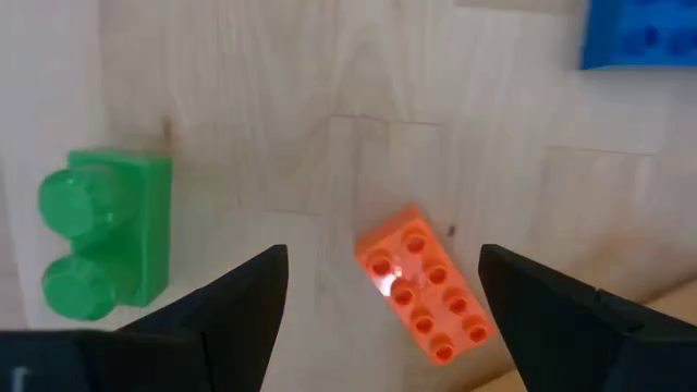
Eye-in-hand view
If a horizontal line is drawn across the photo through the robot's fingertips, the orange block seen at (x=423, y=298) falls below it.
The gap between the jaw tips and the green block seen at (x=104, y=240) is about 10.4 centimeters.
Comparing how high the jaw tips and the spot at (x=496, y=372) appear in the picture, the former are higher.
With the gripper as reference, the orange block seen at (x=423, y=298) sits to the right.
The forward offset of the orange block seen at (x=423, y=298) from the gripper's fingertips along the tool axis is 2.1 centimeters.
